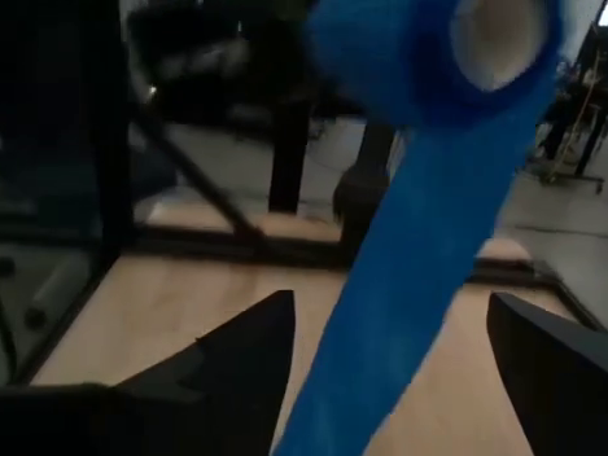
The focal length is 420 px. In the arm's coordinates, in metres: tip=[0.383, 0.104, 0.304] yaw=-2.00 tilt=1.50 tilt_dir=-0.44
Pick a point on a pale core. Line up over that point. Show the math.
Pale core: pixel (502, 26)
Where the gripper would land: (393, 306)
Gap right in the picture ≈ 0.013 m
Gap up in the picture ≈ 0.010 m
Picture right, in the arm's axes = (cos(yaw), sin(yaw)) = (cos(-2.00), sin(-2.00)) = (-0.416, -0.909)
Picture up, in the arm's axes = (-sin(yaw), cos(yaw)) = (0.909, -0.416)
Move = gap right * picture right + gap up * picture up = 0.013 * (-0.416, -0.909) + 0.010 * (0.909, -0.416) = (0.004, -0.016) m
Target = tip + move = (0.383, 0.104) + (0.004, -0.016) = (0.387, 0.088) m
Distance to move = sqrt(0.004^2 + (-0.016)^2) = 0.016 m
Lined up before the move (within 0.02 m)? 0.016 < 0.02, so yes
